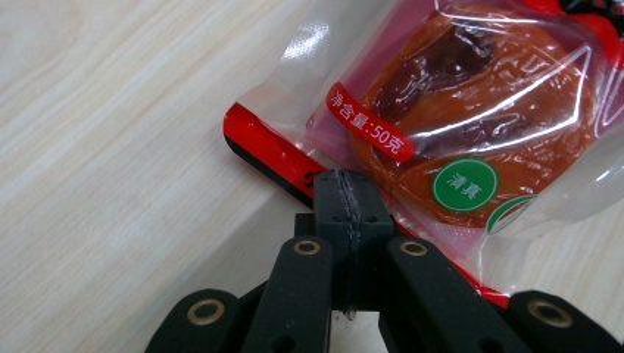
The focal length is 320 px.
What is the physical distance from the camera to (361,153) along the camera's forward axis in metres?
0.090

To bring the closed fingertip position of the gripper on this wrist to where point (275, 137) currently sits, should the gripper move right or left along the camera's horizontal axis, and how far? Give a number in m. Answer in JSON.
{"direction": "left", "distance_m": 0.021}

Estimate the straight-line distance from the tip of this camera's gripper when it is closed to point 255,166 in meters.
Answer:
0.032

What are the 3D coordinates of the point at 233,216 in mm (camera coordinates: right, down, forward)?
(-28, 14, 115)

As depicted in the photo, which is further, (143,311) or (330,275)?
(143,311)

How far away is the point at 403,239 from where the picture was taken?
0.075m

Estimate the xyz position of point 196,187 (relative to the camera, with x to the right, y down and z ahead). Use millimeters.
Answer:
(-42, 4, 116)

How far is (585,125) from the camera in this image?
0.080 m

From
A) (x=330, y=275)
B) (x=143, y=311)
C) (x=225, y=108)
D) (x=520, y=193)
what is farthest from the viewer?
(x=225, y=108)

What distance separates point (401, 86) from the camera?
8.4 cm

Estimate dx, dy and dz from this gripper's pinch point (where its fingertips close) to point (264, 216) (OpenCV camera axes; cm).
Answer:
(-2.7, 0.7, 0.3)

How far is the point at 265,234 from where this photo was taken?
115 mm

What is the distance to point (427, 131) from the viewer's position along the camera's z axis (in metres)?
0.084

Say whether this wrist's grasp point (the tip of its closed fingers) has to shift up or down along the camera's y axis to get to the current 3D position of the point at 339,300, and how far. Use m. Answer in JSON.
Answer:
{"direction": "down", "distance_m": 0.023}

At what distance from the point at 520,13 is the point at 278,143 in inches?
2.85

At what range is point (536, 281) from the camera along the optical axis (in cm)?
12.1

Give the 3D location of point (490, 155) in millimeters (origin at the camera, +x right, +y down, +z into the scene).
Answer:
(46, -6, 82)

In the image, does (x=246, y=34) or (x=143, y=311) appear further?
(x=246, y=34)

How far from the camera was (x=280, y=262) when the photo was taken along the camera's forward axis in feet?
0.216

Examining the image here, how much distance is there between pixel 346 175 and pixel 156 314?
0.077 m

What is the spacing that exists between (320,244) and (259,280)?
0.048 metres

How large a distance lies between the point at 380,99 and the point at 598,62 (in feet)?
0.177

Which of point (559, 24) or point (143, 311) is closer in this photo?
point (559, 24)

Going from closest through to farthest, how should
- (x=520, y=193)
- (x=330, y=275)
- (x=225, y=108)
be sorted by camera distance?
(x=330, y=275) → (x=520, y=193) → (x=225, y=108)

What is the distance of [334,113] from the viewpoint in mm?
88

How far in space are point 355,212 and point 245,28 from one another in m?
0.101

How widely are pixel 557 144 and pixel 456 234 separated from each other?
0.035 meters
